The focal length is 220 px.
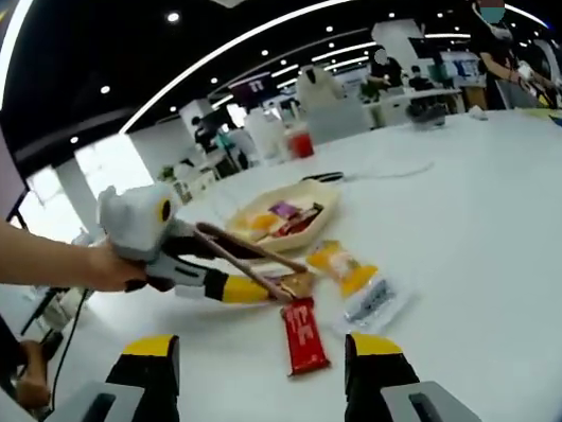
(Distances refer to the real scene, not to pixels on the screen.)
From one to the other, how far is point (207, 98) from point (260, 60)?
1612 mm

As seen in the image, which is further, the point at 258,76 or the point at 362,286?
the point at 258,76

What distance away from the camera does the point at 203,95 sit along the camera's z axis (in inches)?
190.87

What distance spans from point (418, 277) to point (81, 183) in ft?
17.32

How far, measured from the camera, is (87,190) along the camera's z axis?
337.5 cm

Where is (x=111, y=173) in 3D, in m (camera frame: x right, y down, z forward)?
(-3.703, -0.943, 3.911)

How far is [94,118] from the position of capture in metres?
2.96

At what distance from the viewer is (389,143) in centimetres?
61.5

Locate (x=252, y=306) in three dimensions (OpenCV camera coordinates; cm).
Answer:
(-3.1, 11.0, 24.0)

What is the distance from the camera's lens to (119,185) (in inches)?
158.56

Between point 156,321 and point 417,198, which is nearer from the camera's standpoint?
point 156,321

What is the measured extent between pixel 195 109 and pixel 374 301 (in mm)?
5861

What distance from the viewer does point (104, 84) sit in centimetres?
230.7

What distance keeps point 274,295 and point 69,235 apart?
4.83m

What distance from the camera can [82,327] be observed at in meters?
0.33

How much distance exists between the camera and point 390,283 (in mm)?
183

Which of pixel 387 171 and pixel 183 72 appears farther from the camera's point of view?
pixel 183 72

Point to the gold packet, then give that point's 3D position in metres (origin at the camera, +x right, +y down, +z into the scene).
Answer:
[296,283], at (0.017, 0.078, 0.234)

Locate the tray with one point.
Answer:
(317, 212)
